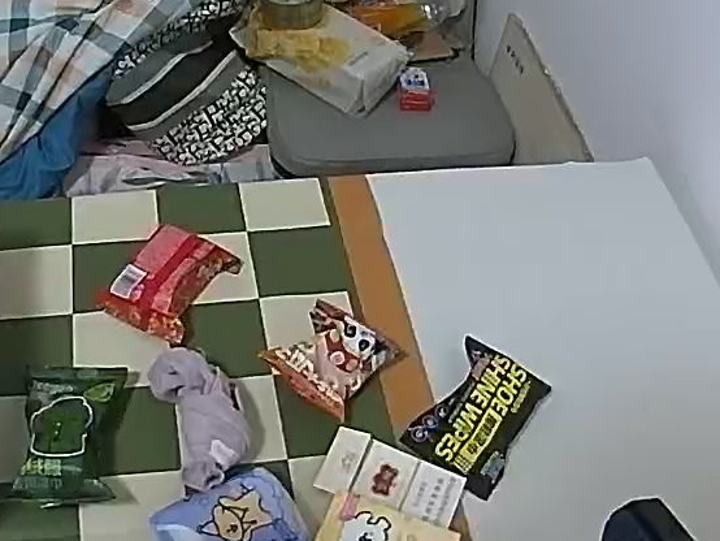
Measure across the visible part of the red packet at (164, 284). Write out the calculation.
Actual span ≈ 9.8 cm
Edge pixels: (129, 327), (206, 236)
Apparent span = √((206 - 129)² + (327 - 236)²) = 119 px
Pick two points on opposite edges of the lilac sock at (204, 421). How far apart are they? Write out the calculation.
Actual span ≈ 10.2 cm
Edge pixels: (179, 345), (224, 478)
Apparent span = √((224 - 179)² + (478 - 345)²) = 140 px
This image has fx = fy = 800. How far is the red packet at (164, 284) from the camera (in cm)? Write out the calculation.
Distance = focal length · actual span / apparent span = 800 · 9.8 / 119 = 65.9 cm
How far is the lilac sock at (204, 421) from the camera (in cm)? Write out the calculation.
Distance = focal length · actual span / apparent span = 800 · 10.2 / 140 = 58.3 cm
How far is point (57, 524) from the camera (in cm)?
54.2
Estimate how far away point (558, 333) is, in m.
0.671
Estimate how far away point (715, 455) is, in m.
0.603
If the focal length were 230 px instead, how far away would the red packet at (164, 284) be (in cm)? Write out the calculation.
Distance = focal length · actual span / apparent span = 230 · 9.8 / 119 = 18.9 cm
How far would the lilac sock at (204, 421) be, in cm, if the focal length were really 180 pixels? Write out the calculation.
Distance = focal length · actual span / apparent span = 180 · 10.2 / 140 = 13.1 cm
